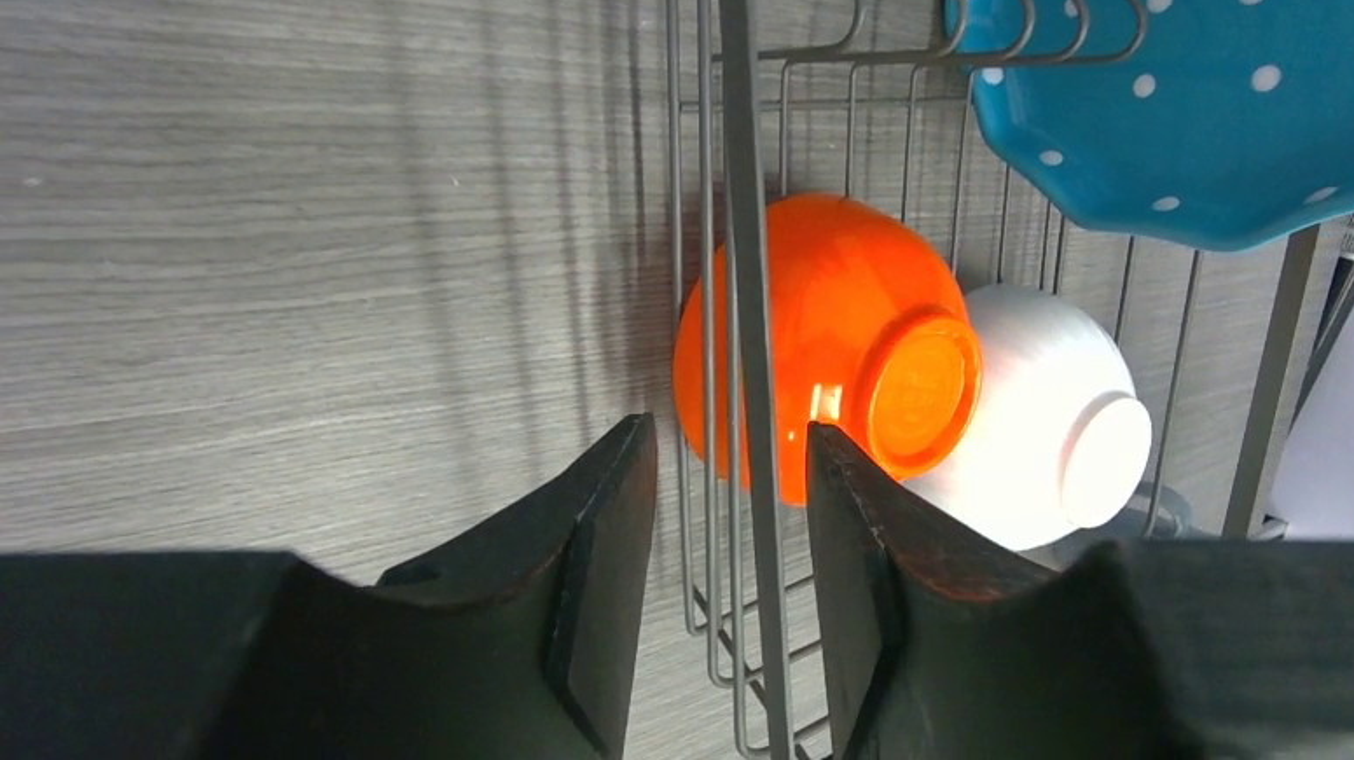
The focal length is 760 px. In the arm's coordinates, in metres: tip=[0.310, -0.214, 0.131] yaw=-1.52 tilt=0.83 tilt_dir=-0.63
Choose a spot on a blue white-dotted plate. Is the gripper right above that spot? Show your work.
Blue white-dotted plate: at (1288, 109)
Going straight down, the gripper lands at: (525, 322)
Error right in the picture ≈ 0.181 m
Error up in the picture ≈ 0.066 m
Picture right, in the arm's axes = (cos(yaw), sin(yaw)) = (cos(-1.52), sin(-1.52)) = (0.051, -0.999)
Picture up, in the arm's axes = (-sin(yaw), cos(yaw)) = (0.999, 0.051)
Move = error right * picture right + error up * picture up = 0.181 * (0.051, -0.999) + 0.066 * (0.999, 0.051) = (0.075, -0.177) m
Goal = tip + move = (0.310, -0.214) + (0.075, -0.177) = (0.385, -0.391) m
Length of the move = sqrt(0.075^2 + (-0.177)^2) = 0.192 m
Lined up (within 0.02 m)? 0.192 >= 0.02, so no
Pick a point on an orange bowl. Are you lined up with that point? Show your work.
Orange bowl: at (877, 357)
Going straight down, the gripper lands at: (525, 322)
Error right in the picture ≈ 0.074 m
Error up in the picture ≈ -0.003 m
Picture right, in the arm's axes = (cos(yaw), sin(yaw)) = (cos(-1.52), sin(-1.52)) = (0.051, -0.999)
Picture up, in the arm's axes = (-sin(yaw), cos(yaw)) = (0.999, 0.051)
Move = error right * picture right + error up * picture up = 0.074 * (0.051, -0.999) + (-0.003) * (0.999, 0.051) = (0.001, -0.074) m
Goal = tip + move = (0.310, -0.214) + (0.001, -0.074) = (0.311, -0.288) m
Length of the move = sqrt(0.001^2 + (-0.074)^2) = 0.074 m
Lined up (within 0.02 m)? 0.074 >= 0.02, so no
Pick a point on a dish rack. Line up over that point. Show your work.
Dish rack: at (841, 69)
Going straight down, the gripper lands at: (525, 322)
Error right in the picture ≈ 0.125 m
Error up in the picture ≈ 0.083 m
Picture right, in the arm's axes = (cos(yaw), sin(yaw)) = (cos(-1.52), sin(-1.52)) = (0.051, -0.999)
Picture up, in the arm's axes = (-sin(yaw), cos(yaw)) = (0.999, 0.051)
Move = error right * picture right + error up * picture up = 0.125 * (0.051, -0.999) + 0.083 * (0.999, 0.051) = (0.089, -0.121) m
Goal = tip + move = (0.310, -0.214) + (0.089, -0.121) = (0.399, -0.335) m
Length of the move = sqrt(0.089^2 + (-0.121)^2) = 0.150 m
Lined up before the move (within 0.02 m)? 0.150 >= 0.02, so no
